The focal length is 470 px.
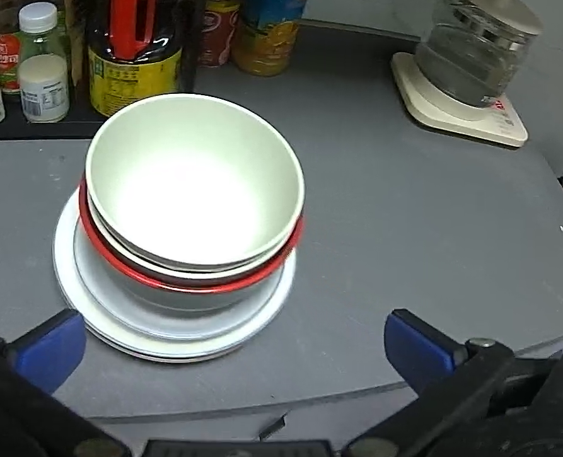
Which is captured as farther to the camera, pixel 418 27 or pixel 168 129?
pixel 418 27

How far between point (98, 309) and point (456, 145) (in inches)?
20.19

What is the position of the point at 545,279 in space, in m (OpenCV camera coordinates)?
(0.329, 0.067, 0.514)

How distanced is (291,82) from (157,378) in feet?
1.38

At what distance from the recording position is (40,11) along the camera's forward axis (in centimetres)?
36.0

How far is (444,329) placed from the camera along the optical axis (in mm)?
434

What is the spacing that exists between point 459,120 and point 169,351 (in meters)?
0.50

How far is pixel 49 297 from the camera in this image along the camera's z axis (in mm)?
351

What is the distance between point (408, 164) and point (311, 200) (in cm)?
15.7

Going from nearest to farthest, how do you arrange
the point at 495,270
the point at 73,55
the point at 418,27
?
the point at 73,55 → the point at 495,270 → the point at 418,27

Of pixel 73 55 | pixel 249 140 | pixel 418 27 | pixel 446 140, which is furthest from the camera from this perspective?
pixel 418 27

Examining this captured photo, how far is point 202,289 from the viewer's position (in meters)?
0.29

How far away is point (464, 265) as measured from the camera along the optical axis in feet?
1.61

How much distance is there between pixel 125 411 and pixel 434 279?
322 millimetres

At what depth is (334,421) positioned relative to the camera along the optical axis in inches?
14.99

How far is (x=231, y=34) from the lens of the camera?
55.5 centimetres

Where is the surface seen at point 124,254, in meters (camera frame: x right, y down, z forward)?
(-0.097, 0.017, 0.280)

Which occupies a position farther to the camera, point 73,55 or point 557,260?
point 557,260

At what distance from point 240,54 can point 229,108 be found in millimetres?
260

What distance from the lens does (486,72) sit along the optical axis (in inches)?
21.72

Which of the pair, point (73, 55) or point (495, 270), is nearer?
point (73, 55)

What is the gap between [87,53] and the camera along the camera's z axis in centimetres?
41.7

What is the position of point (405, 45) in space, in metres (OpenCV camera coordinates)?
(0.203, -0.289, 0.690)
